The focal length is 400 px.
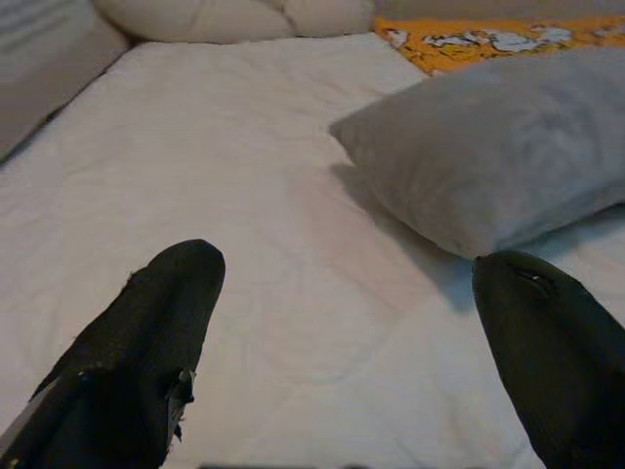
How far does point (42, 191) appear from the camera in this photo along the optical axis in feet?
1.60

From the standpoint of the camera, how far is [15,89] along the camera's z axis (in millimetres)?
593

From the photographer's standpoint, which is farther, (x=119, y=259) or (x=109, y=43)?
(x=109, y=43)

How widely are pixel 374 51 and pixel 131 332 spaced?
1.03 metres

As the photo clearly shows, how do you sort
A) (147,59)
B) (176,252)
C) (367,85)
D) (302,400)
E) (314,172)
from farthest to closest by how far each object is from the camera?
(147,59), (367,85), (314,172), (302,400), (176,252)

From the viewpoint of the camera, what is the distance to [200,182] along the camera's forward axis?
0.51 m

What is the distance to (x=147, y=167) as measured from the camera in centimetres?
53.5

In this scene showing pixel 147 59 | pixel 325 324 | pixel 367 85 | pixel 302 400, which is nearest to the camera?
pixel 302 400

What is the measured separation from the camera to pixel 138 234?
0.42m

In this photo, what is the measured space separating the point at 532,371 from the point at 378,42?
108.9 centimetres

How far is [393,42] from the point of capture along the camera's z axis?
1.01 meters

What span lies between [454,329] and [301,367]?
0.13 meters

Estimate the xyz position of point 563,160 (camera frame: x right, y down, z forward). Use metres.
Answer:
(0.202, -0.062, 0.323)

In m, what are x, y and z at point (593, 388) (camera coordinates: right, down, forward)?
(0.043, 0.024, 0.062)

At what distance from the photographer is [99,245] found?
409 mm

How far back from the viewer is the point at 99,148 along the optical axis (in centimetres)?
57.8

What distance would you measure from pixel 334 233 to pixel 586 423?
36.4cm

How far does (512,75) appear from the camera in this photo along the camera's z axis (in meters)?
0.37

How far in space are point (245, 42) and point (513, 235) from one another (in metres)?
0.94

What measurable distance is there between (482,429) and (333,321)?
0.13m

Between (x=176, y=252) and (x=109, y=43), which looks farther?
(x=109, y=43)

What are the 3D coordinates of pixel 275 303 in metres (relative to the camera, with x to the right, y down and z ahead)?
(-0.036, 0.059, 0.350)

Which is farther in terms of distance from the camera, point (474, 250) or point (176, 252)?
point (474, 250)
